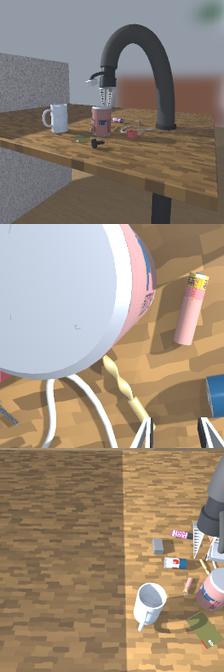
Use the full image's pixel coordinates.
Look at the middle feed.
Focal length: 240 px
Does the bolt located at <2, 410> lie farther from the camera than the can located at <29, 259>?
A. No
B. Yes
B
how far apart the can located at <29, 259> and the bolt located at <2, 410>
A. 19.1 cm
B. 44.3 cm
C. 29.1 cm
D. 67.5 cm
A
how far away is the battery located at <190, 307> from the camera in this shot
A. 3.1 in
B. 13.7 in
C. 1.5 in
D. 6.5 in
D
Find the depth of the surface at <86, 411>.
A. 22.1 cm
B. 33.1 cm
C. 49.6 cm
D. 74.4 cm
A
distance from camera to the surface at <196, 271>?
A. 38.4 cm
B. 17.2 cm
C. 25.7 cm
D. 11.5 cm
B
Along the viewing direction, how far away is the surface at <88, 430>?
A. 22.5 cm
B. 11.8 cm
A
